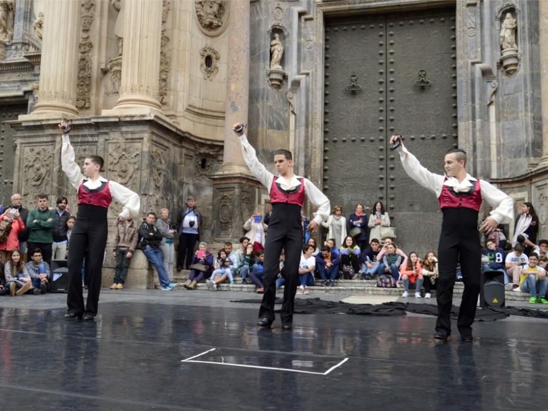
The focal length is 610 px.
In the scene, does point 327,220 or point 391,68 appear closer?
point 327,220

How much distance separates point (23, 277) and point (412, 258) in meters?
7.08

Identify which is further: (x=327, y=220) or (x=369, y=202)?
(x=369, y=202)

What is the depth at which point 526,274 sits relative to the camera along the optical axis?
10.7 metres

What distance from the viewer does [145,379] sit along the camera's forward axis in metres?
3.46

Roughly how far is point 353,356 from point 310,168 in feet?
37.9

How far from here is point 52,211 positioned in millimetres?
11356

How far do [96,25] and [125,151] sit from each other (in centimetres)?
449

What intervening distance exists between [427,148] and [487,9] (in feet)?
11.9

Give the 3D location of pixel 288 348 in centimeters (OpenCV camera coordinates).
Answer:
(11, 109, 468)

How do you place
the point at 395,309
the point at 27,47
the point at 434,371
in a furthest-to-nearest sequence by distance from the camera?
1. the point at 27,47
2. the point at 395,309
3. the point at 434,371

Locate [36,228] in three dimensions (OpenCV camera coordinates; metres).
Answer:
(-4.41, 0.44, 11.29)

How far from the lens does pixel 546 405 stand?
3.08 m

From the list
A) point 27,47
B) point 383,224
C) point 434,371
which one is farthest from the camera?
point 27,47

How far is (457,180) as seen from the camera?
570cm

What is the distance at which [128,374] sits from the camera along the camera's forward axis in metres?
3.57

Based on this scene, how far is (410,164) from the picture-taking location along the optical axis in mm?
5830

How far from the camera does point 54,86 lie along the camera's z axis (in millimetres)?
15108

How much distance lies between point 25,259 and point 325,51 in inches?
371

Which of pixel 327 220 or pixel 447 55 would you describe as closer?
pixel 327 220

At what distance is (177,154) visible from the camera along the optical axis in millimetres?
14966

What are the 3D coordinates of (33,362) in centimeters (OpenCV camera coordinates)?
(-154, 101, 390)

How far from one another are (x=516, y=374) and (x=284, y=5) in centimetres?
1410
